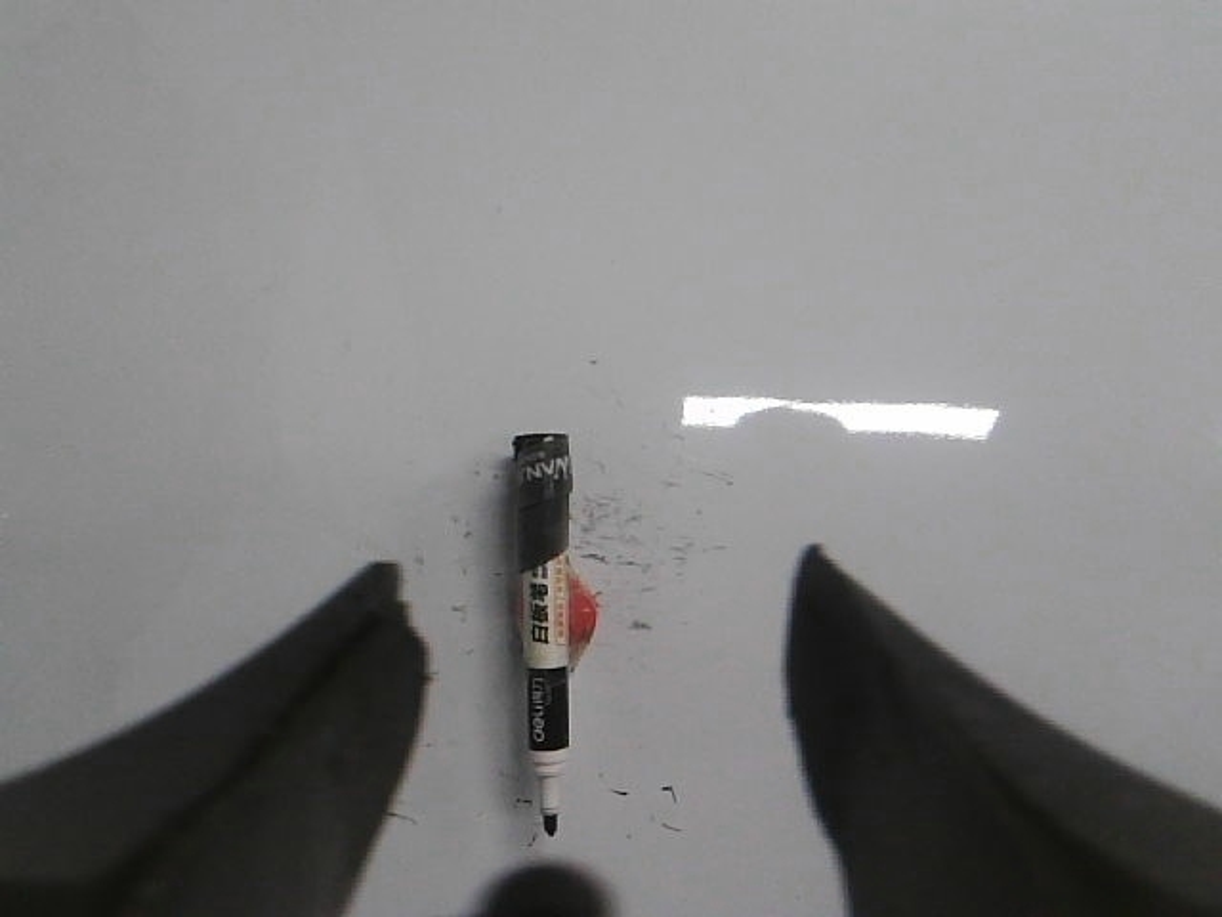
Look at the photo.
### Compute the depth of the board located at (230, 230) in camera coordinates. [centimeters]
35.3 cm

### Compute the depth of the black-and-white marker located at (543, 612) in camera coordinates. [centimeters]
32.4 cm

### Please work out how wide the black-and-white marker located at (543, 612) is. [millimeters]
16 mm

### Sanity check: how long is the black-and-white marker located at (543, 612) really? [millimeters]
139 mm

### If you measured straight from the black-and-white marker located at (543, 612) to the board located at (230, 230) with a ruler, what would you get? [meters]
0.184 m

